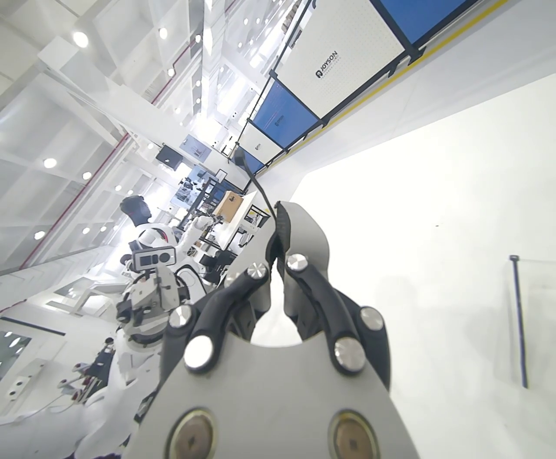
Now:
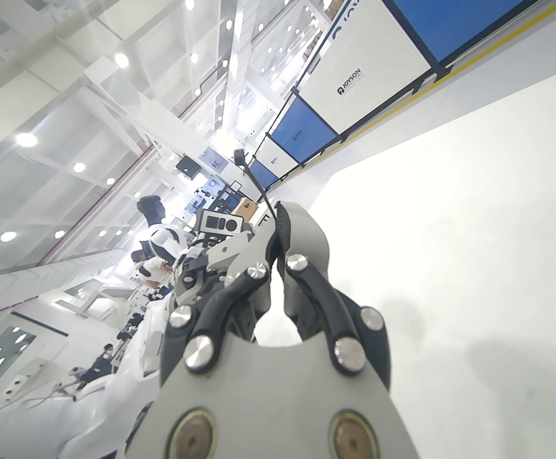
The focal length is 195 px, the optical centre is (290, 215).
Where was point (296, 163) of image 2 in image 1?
[280, 149]
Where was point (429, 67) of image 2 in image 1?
[403, 49]
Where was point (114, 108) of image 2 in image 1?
[80, 96]
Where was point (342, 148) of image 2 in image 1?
[324, 132]
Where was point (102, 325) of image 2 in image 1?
[99, 321]
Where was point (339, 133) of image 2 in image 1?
[320, 117]
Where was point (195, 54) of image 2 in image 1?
[164, 29]
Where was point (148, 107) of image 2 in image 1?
[118, 94]
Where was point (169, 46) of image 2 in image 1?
[133, 23]
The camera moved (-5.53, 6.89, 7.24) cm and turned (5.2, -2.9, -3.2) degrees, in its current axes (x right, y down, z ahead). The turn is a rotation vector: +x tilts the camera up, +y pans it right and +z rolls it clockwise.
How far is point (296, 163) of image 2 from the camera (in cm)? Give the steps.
Same point in image 1: (280, 149)
Lens distortion: small
Without the rotation = (280, 149) rotated by (-5.2, 2.9, 3.2) degrees = (293, 168)
Shift in y = 168 - 163 = 5 px, too small to triangulate
Estimated depth ~ 436.1 cm
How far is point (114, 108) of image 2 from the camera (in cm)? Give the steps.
Same point in image 1: (80, 96)
Lens distortion: small
Without the rotation = (80, 96) rotated by (-5.2, 2.9, 3.2) degrees = (115, 114)
Shift in y = 114 - 108 = 6 px, too small to triangulate
Estimated depth ~ 343.3 cm
